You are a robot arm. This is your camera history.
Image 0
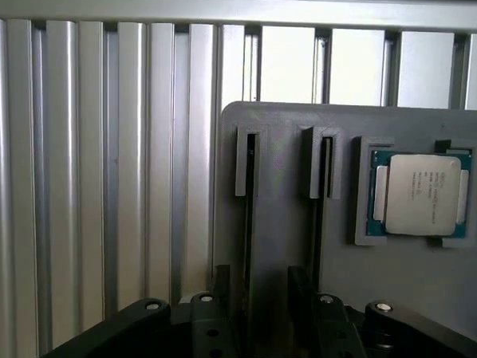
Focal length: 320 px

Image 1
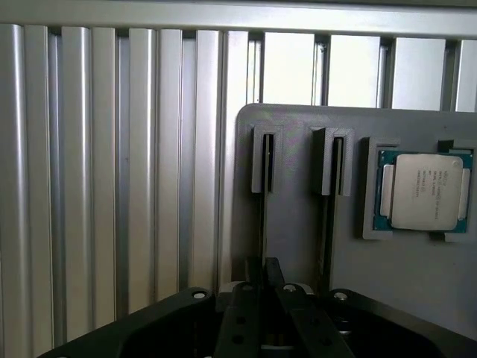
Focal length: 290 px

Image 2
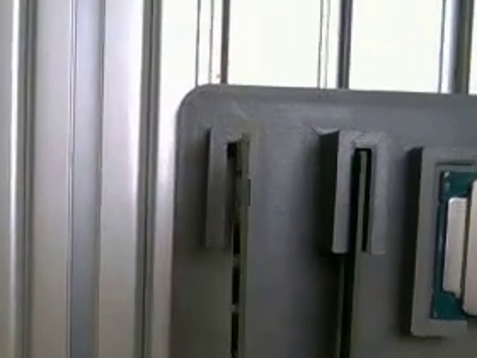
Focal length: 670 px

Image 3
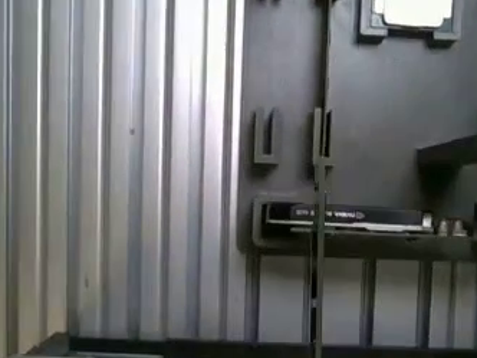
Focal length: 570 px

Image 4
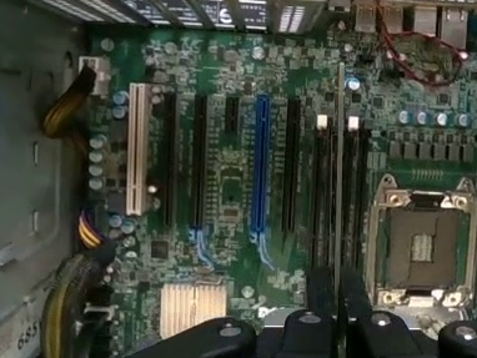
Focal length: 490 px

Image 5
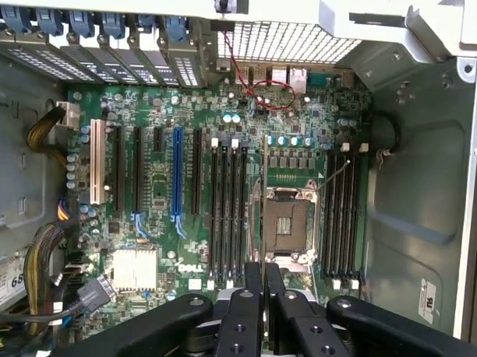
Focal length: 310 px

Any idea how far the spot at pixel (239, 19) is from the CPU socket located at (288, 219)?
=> 21.9 cm
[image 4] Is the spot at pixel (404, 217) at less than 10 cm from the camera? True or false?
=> false
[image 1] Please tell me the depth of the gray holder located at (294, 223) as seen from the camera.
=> 17.2 cm
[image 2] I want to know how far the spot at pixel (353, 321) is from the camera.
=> 20.1 cm
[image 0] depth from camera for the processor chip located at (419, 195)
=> 16.3 cm
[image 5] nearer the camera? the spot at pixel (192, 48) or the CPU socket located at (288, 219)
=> the spot at pixel (192, 48)
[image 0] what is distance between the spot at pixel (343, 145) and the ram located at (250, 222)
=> 6.6 cm
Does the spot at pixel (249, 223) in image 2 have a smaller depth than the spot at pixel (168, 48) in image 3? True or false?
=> true
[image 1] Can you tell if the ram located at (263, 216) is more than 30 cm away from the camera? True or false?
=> false
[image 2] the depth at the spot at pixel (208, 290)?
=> 21.1 cm
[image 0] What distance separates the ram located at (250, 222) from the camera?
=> 16.8 cm
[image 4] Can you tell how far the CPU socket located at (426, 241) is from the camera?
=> 34.2 cm
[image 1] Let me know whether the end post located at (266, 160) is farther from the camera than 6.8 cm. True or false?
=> true
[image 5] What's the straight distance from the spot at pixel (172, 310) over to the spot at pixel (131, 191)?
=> 25.2 cm
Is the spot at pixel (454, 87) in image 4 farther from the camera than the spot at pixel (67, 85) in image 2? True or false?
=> true
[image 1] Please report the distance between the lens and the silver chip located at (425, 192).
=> 15.8 cm
